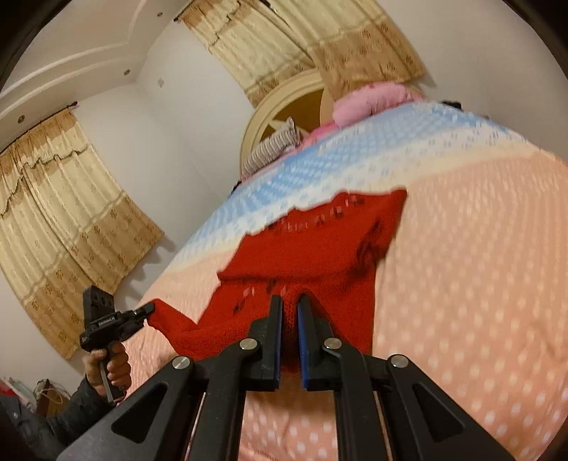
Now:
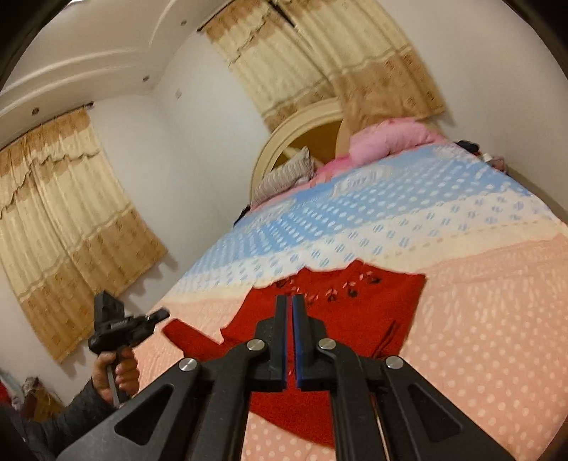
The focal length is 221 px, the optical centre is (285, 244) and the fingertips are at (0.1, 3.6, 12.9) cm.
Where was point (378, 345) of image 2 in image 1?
[365, 239]
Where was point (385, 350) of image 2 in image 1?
[373, 245]
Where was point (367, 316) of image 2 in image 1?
[352, 228]
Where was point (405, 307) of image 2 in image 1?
[389, 216]
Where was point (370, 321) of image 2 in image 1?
[356, 231]
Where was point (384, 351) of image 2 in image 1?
[373, 245]
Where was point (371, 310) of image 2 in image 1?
[357, 223]
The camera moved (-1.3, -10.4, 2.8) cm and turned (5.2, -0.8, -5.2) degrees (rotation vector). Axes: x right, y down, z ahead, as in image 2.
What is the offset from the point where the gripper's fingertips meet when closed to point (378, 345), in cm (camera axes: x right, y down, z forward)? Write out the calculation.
Same point in image 1: (365, 239)
Lens distortion: too large to triangulate
Depth by eye ~ 25.9 cm
Right of the camera ~ 12.6 cm
Down from the camera ~ 13.8 cm
Offset = (right, down, depth) - fingertips = (12.6, 13.8, 25.9) - (0.1, 3.6, 12.9) = (12.5, 10.2, 13.0) cm
Between the fingers? no
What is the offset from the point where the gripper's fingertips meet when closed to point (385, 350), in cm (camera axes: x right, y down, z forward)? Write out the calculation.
Same point in image 1: (373, 245)
Lens distortion: too large to triangulate
Depth by eye ~ 24.5 cm
Right of the camera ~ 13.1 cm
Down from the camera ~ 13.9 cm
Offset = (right, down, depth) - fingertips = (13.1, 13.9, 24.5) - (0.1, 3.6, 12.9) = (13.0, 10.3, 11.6) cm
Between the fingers? no
